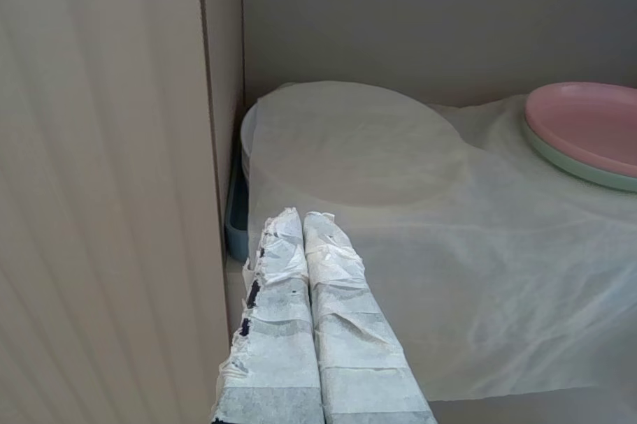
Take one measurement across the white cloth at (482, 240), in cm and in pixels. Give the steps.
Actual span ≈ 37.7 cm
Edges: (470, 398), (494, 102)
Span in pixels = sqrt((494 - 470)^2 + (398 - 102)^2) = 297 px
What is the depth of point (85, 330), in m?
0.49
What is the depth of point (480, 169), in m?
0.46
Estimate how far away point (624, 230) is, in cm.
39.9
